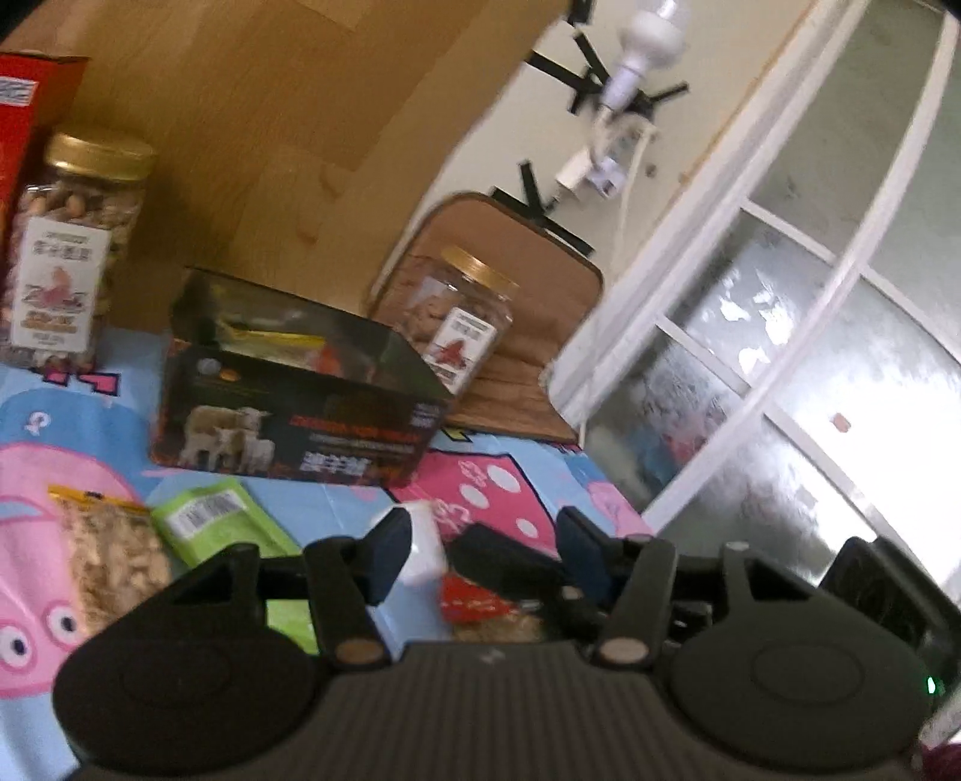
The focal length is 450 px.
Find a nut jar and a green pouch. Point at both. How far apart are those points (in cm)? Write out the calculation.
Nut jar: pixel (455, 318), depth ≈ 43.1 cm
Green pouch: pixel (198, 521), depth ≈ 18.7 cm
Offset in the image plane ≈ 18.6 cm
Depth offset = 43.1 - 18.7 = 24.4 cm
Distance = √(offset in the image plane² + depth offset²) = √(18.6² + 24.4²) = 30.7 cm
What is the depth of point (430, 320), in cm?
43.3
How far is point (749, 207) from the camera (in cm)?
62.0
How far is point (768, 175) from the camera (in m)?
0.594
